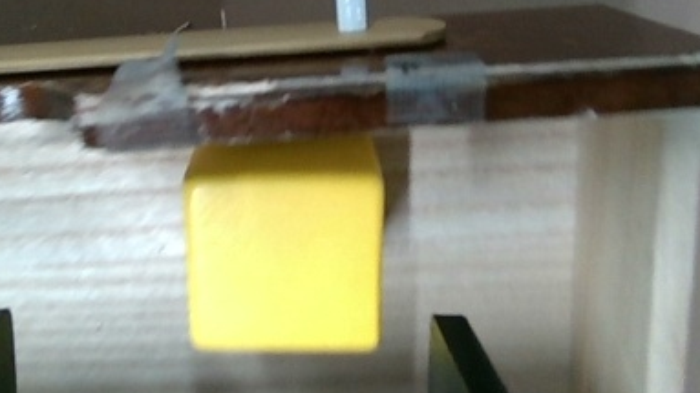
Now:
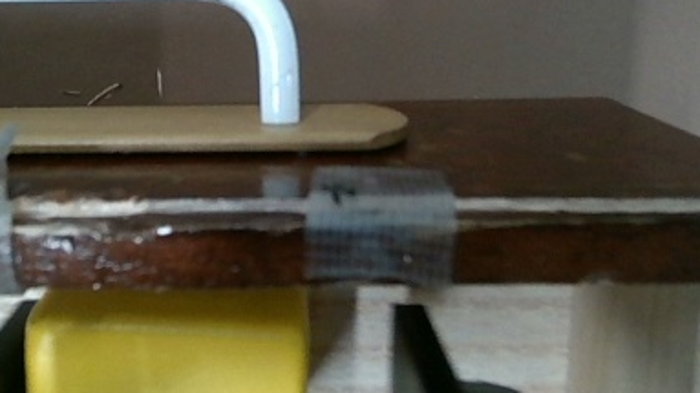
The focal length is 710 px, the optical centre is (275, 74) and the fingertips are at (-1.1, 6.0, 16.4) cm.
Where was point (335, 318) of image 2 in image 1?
[394, 186]
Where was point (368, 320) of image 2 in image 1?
[418, 187]
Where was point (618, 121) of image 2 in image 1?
[602, 17]
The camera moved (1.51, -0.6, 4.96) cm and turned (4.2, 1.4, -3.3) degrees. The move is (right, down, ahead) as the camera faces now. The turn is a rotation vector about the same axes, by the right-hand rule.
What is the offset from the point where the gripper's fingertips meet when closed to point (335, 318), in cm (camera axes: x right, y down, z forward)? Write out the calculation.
In image 1: (394, 186)
Lens distortion: small
Without the rotation = (394, 186) rotated by (-4.2, -1.4, 3.3) degrees = (370, 246)
Parallax in y = 246 - 318 = -72 px
Pixels from centre = 246 - 74 = 172 px
Depth = (focal length · move down - pixels from centre · move ahead) / parallax = (710 · (-0.6) - 172 · 4.96) / (-72) = (-426 - 853.12) / (-72) = -1279.12 / (-72) = 17.8 cm
Right of the camera = (x - centre x) · depth / focal length = (335 - 275) · 17.8 / 710 = 1.5 cm
Down from the camera = (y - centre y) · depth / focal length = (318 - 74) · 17.8 / 710 = 6.1 cm
Offset = (right, down, depth) - fingertips = (1.5, 6.1, 17.8) - (-1.1, 6.0, 16.4) = (2.6, 0.1, 1.4) cm
Between the fingers? maybe
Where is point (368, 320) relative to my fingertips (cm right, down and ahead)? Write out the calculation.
In image 1: (418, 187)
Lens distortion: small
Without the rotation = (418, 187) rotated by (-4.2, -1.4, 3.3) degrees = (394, 248)
Parallax in y = 248 - 320 = -72 px
Pixels from centre = 248 - 74 = 174 px
Depth = (focal length · move down - pixels from centre · move ahead) / parallax = (710 · (-0.6) - 174 · 4.96) / (-72) = (-426 - 863.04) / (-72) = -1289.04 / (-72) = 17.9 cm
Right of the camera = (x - centre x) · depth / focal length = (368 - 275) · 17.9 / 710 = 2.3 cm
Down from the camera = (y - centre y) · depth / focal length = (320 - 74) · 17.9 / 710 = 6.2 cm
Offset = (right, down, depth) - fingertips = (2.3, 6.2, 17.9) - (-1.1, 6.0, 16.4) = (3.4, 0.2, 1.5) cm
Between the fingers? maybe
